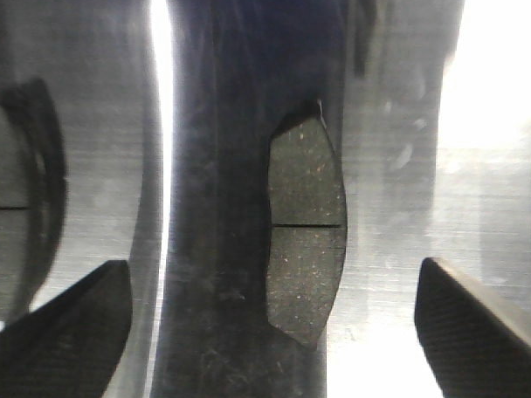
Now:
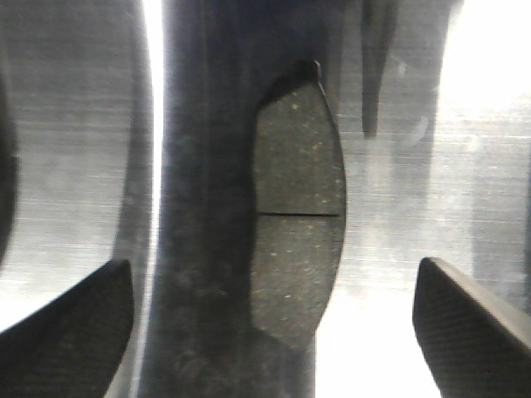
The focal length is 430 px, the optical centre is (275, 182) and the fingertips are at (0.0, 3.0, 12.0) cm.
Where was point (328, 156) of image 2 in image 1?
[330, 176]
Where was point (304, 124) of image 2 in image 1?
[309, 150]
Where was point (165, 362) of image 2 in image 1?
[190, 361]
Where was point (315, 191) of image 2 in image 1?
[320, 205]
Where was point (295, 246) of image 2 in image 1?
[304, 253]
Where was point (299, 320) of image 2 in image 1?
[309, 318]
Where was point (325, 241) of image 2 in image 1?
[329, 248]
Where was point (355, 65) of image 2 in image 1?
[350, 104]
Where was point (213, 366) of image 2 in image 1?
[234, 364]
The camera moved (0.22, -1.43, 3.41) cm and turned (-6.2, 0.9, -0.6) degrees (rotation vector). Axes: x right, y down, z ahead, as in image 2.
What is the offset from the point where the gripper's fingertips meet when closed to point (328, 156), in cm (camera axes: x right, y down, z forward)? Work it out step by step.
Same point in image 1: (330, 176)
Lens distortion: small
Without the rotation = (330, 176) rotated by (6.2, -0.9, 0.6) degrees = (324, 130)
Parallax in y = 130 - 156 = -26 px
Pixels from centre = 130 - 182 = -52 px
Depth = (focal length × move down - pixels from centre × move ahead) / parallax = (430 × (-1.43) - (-52) × 3.41) / (-26) = (-614.9 - (-177.32)) / (-26) = -437.58 / (-26) = 16.8 cm
Right of the camera = (x - centre x) × depth / focal length = (328 - 275) × 16.8 / 430 = 2.1 cm
Down from the camera = (y - centre y) × depth / focal length = (156 - 182) × 16.8 / 430 = -1.0 cm
From the fingertips = (right, down, depth) - fingertips = (2.1, -1.0, 16.8) - (0.0, 3.0, 12.0) = (2.1, -4.0, 4.8) cm
If I closed now, would that point be between the fingertips? no
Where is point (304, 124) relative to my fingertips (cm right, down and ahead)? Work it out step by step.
Same point in image 1: (309, 150)
Lens distortion: small
Without the rotation = (309, 150) rotated by (6.2, -0.9, 0.6) degrees = (303, 103)
Parallax in y = 103 - 124 = -21 px
Pixels from centre = 103 - 182 = -79 px
Depth = (focal length × move down - pixels from centre × move ahead) / parallax = (430 × (-1.43) - (-79) × 3.41) / (-21) = (-614.9 - (-269.39)) / (-21) = -345.51 / (-21) = 16.5 cm
Right of the camera = (x - centre x) × depth / focal length = (304 - 275) × 16.5 / 430 = 1.1 cm
Down from the camera = (y - centre y) × depth / focal length = (124 - 182) × 16.5 / 430 = -2.2 cm
From the fingertips = (right, down, depth) - fingertips = (1.1, -2.2, 16.5) - (0.0, 3.0, 12.0) = (1.1, -5.2, 4.5) cm
If I closed now, would that point be between the fingertips? no
